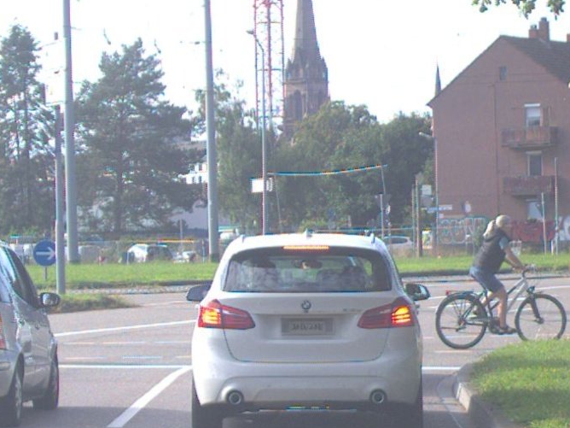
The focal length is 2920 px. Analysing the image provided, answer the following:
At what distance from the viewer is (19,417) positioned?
2383 cm

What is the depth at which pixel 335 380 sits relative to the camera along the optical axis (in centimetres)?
2182

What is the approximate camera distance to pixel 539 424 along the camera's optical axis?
21570 millimetres

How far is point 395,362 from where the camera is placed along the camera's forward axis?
2191 centimetres

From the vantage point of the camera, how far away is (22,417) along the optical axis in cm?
2344

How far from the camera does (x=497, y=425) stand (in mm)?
24144

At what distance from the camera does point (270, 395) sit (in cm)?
2188

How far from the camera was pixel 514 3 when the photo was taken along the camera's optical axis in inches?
937

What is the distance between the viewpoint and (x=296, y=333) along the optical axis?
21.9 m

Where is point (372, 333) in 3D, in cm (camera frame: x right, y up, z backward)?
(66, -89, -2196)
